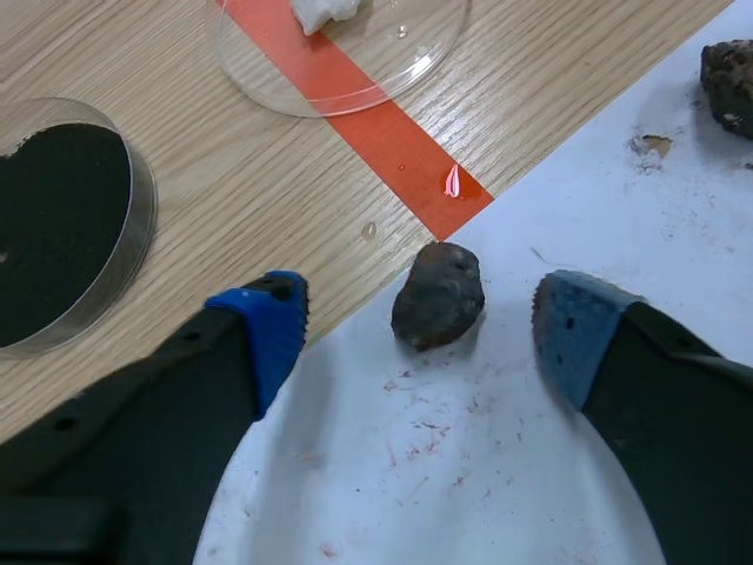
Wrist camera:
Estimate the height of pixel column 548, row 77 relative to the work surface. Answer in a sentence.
Relative to the work surface, the height of pixel column 548, row 77 is 0 mm.
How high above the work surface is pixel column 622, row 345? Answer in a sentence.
Pixel column 622, row 345 is 23 mm above the work surface.
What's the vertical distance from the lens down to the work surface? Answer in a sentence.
The lens's height over the work surface is 124 mm.
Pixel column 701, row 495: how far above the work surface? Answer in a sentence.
Relative to the work surface, the height of pixel column 701, row 495 is 30 mm.
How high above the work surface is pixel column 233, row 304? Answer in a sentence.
Measured up from the work surface, pixel column 233, row 304 is at 35 mm.
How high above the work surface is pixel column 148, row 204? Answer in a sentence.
Pixel column 148, row 204 is 0 mm above the work surface.
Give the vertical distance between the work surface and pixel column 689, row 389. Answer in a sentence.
Relative to the work surface, the height of pixel column 689, row 389 is 35 mm.
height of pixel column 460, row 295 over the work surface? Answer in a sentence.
Measured up from the work surface, pixel column 460, row 295 is at 19 mm.
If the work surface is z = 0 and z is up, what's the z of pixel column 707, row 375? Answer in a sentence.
Measured up from the work surface, pixel column 707, row 375 is at 40 mm.
